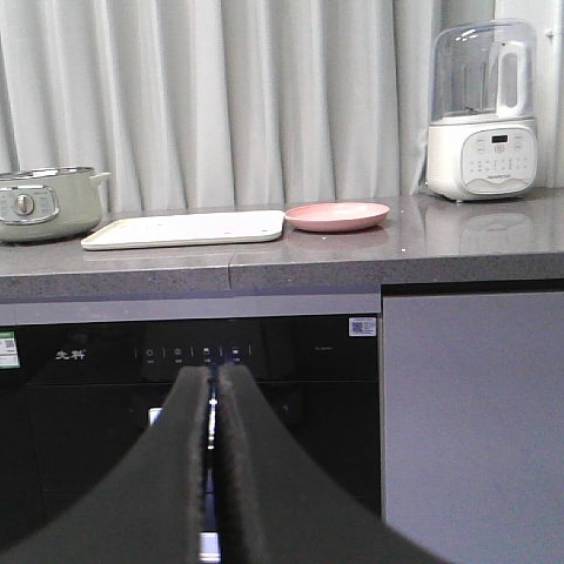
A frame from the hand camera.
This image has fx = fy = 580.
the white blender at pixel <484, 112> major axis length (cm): 36.5
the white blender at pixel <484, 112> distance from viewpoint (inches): 49.8
